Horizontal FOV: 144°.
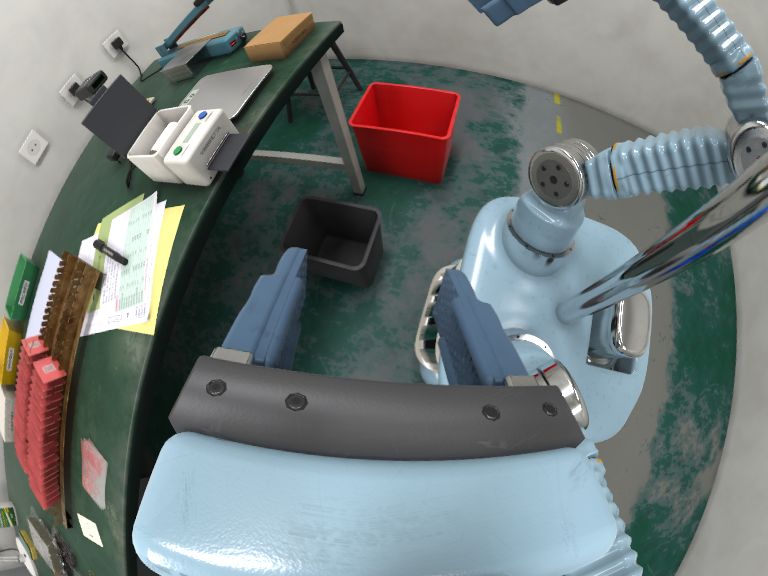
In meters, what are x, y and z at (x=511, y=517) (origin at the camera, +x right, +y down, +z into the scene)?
(0.023, 0.041, 0.040)

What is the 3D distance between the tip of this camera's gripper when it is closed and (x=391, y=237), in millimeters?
1050

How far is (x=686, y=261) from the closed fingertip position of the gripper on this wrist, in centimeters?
33.2

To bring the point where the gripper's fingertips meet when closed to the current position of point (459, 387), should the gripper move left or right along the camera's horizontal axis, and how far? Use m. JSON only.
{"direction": "right", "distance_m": 0.023}

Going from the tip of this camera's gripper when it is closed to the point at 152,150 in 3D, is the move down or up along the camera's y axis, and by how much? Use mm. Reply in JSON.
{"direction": "up", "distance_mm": 224}

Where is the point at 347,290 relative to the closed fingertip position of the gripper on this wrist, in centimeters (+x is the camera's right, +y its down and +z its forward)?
(-13.2, 1.2, 98.9)

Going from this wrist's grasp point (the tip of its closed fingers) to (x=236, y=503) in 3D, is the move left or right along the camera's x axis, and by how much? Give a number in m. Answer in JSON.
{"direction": "left", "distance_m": 0.018}

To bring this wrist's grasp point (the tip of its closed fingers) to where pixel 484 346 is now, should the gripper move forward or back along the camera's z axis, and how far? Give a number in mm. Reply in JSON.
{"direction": "back", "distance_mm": 53}

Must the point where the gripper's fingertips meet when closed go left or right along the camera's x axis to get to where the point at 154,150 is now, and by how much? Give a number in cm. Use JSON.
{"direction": "left", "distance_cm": 37.0}

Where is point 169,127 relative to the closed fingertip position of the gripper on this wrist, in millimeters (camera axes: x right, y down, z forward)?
(-356, -267, 223)

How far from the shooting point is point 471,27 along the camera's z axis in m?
1.162

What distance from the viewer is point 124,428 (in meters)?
0.314

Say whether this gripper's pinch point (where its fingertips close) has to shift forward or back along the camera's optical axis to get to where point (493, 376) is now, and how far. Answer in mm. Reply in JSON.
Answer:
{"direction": "back", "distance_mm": 65}

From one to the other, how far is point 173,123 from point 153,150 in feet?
0.191

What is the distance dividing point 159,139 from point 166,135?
0.048 ft

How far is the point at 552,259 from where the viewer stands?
1.734 ft

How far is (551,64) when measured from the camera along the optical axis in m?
1.188

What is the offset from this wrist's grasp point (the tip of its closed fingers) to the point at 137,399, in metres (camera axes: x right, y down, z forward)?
(-0.359, 0.167, 0.174)

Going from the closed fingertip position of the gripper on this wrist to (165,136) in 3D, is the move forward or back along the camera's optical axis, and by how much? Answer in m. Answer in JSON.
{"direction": "forward", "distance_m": 0.218}
